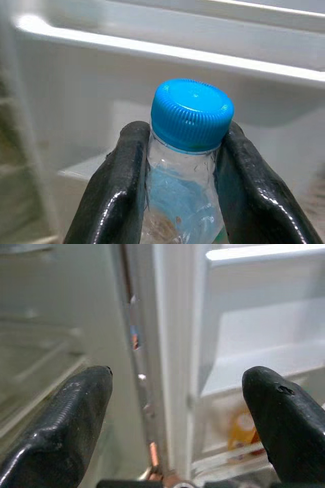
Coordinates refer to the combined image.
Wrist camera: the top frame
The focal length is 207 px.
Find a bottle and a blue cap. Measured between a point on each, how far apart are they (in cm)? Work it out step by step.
Bottle: at (179, 193), depth ≈ 9.1 cm
Blue cap: at (192, 114), depth ≈ 6.9 cm
Difference in the image plane ≈ 3.4 cm
Depth difference = 9.1 - 6.9 = 2.2 cm
Total distance = sqrt(difference in the image plane^2 + depth difference^2) = sqrt(3.4^2 + 2.2^2) = 4.0 cm
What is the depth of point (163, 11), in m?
0.171
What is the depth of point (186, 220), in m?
0.100
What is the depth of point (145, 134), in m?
0.081
